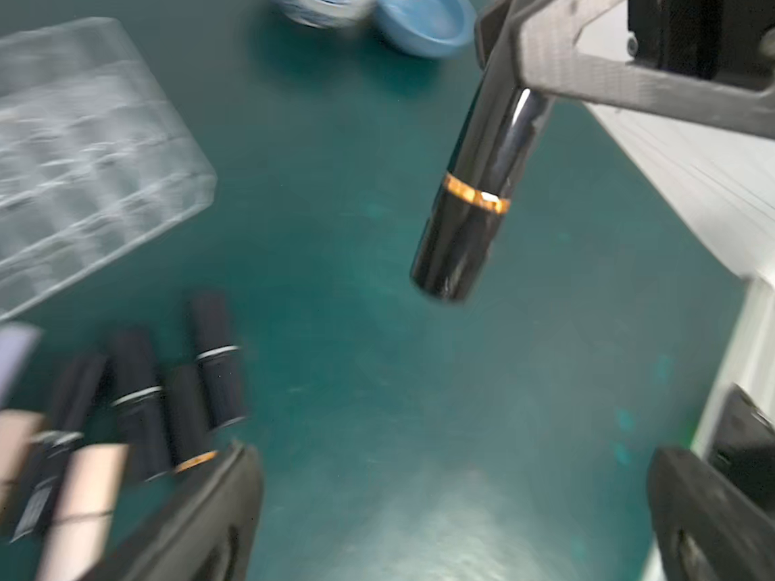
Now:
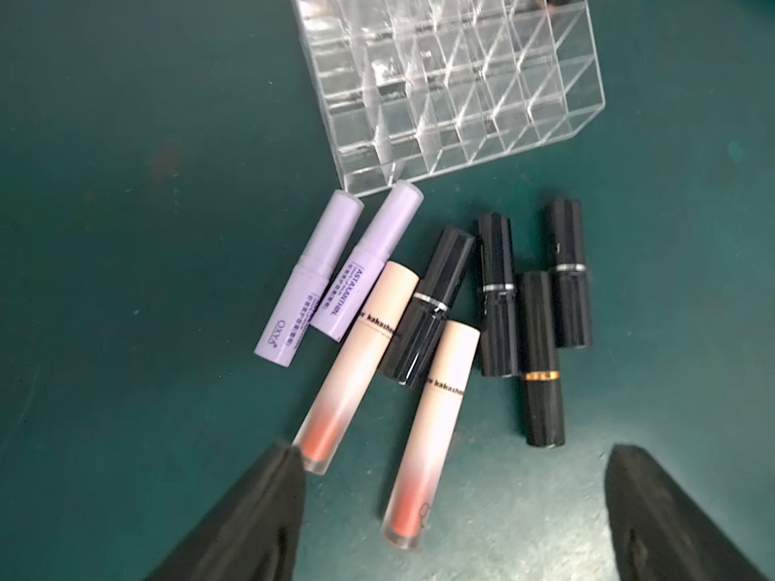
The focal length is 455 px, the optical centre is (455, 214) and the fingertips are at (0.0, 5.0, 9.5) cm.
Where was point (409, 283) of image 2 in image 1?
[21, 428]
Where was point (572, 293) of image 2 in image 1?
[219, 375]
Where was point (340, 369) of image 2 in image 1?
out of view
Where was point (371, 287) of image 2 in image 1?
out of view
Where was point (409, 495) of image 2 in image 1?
out of view
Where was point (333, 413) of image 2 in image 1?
out of view
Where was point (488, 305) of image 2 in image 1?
[127, 416]
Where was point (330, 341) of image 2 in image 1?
out of view
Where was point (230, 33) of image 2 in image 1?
out of view
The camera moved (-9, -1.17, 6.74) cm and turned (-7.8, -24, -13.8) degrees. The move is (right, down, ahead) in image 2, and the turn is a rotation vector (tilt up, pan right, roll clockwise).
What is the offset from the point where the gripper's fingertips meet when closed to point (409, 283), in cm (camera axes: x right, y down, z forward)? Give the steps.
Same point in image 1: (21, 428)
Lens distortion: small
With the camera's turn undone = (21, 428) rotated by (7.8, 24, 13.8) degrees = (280, 256)
Disparity in x = 280 − 409 = -129 px
Pixels from centre = 280 − 455 = -175 px
Depth = (focal length × move right − pixels from centre × move ahead) / disparity = (455 × (-9) − (-175) × 6.74) / (-129) = (-4095 − (-1179.5)) / (-129) = -2915.5 / (-129) = 22.6 cm
Right of the camera ≈ -2.3 cm
Down from the camera ≈ 3.2 cm
From the fingertips = (right, down, depth) − fingertips = (-2.3, 3.2, 22.6) − (0.0, 5.0, 9.5) = (-2.3, -1.8, 13.1) cm
Between the fingers? no
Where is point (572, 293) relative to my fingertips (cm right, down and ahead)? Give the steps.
Same point in image 1: (219, 375)
Lens distortion: small
With the camera's turn undone = (219, 375) rotated by (7.8, 24, 13.8) degrees = (411, 263)
Disparity in x = 411 − 572 = -161 px
Pixels from centre = 411 − 455 = -44 px
Depth = (focal length × move right − pixels from centre × move ahead) / disparity = (455 × (-9) − (-44) × 6.74) / (-161) = (-4095 − (-296.56)) / (-161) = -3798.44 / (-161) = 23.6 cm
Right of the camera ≈ 6.1 cm
Down from the camera ≈ 3.9 cm
From the fingertips = (right, down, depth) − fingertips = (6.1, 3.9, 23.6) − (0.0, 5.0, 9.5) = (6.1, -1.1, 14.1) cm
Between the fingers? no
